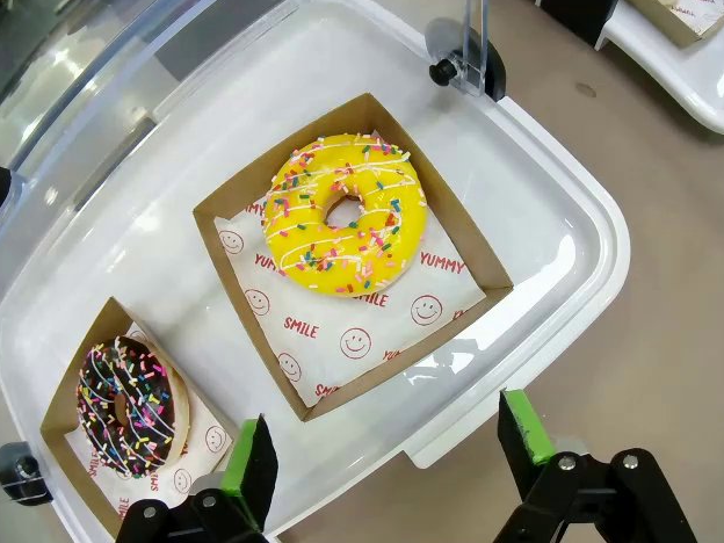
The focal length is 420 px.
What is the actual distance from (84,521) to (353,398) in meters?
0.252

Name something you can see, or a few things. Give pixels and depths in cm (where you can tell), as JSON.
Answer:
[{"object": "yellow donut", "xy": [344, 217]}, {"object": "chocolate sprinkled donut", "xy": [122, 406], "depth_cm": 23.2}]

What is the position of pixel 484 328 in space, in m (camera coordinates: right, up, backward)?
(0.069, -0.032, -0.228)

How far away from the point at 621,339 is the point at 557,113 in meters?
0.153

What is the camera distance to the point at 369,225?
8.57 inches

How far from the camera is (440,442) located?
20.4cm

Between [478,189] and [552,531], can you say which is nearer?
[552,531]

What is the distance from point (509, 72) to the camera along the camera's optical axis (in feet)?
0.847

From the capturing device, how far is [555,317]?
206mm

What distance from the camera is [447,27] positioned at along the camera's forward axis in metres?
0.191

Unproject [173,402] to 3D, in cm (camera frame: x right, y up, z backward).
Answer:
(-11.3, -7.7, -22.5)

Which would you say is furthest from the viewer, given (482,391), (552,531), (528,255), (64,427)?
(64,427)

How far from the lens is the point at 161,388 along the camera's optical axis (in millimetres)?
224

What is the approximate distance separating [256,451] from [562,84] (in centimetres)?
28.6

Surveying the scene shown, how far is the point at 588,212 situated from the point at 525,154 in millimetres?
50

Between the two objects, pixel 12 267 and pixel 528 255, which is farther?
pixel 12 267

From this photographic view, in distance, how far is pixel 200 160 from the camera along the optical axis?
0.282 metres

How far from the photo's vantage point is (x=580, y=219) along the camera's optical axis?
0.217 metres
